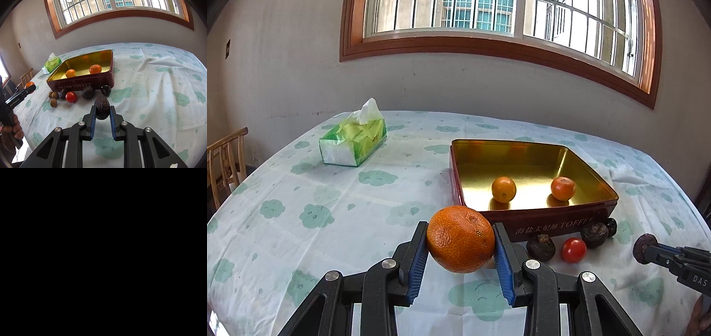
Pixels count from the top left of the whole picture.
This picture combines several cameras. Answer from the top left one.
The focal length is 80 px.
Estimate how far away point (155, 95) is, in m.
0.157
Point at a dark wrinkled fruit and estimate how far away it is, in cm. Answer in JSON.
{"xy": [102, 109], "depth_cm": 11.2}
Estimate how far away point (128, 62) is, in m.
0.295
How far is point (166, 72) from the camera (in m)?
0.195
